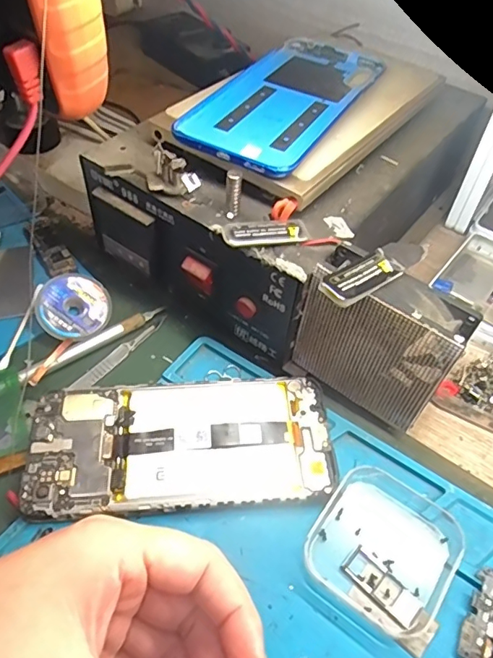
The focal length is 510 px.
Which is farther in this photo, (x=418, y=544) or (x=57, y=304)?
(x=57, y=304)

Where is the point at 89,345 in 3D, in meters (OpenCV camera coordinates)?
(-0.099, 0.011, 0.322)

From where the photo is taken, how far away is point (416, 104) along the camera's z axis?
346mm

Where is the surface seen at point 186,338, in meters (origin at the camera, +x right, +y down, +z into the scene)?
(-0.039, 0.006, 0.337)

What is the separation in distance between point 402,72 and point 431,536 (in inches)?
11.75

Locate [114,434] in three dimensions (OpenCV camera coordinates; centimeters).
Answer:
(-7.2, 5.7, 27.7)

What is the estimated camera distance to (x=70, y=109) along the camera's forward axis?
243mm

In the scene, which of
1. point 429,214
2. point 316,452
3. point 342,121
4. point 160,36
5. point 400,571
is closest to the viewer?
point 400,571

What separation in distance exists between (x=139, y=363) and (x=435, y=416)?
186 mm

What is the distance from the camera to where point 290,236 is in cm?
26.9

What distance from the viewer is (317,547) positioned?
0.25m

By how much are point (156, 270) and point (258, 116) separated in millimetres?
113

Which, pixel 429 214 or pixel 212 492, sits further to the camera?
pixel 429 214

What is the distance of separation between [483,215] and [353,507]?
0.899ft

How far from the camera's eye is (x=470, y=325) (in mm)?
249

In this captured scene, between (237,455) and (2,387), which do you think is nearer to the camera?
(237,455)

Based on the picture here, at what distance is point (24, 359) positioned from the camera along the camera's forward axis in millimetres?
319

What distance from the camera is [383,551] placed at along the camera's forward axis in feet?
0.82

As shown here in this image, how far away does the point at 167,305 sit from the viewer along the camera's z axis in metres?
0.34

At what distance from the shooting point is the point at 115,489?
0.847 ft

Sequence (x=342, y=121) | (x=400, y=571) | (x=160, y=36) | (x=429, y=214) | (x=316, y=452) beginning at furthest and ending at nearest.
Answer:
1. (x=160, y=36)
2. (x=429, y=214)
3. (x=342, y=121)
4. (x=316, y=452)
5. (x=400, y=571)

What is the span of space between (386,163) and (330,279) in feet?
0.41

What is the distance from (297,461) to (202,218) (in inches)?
5.57
